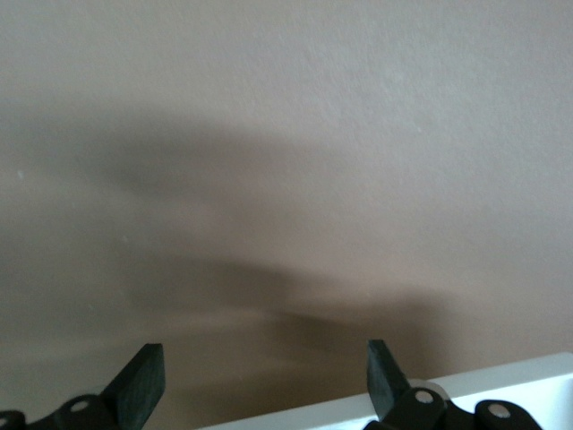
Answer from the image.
Input: Needed: the hand-frame displacement taking the fingertips to the drawer located at [500, 381]. [inches] Leave out the unit. Count right and up and forward as positive.
Output: 3.8, -0.1, -0.9
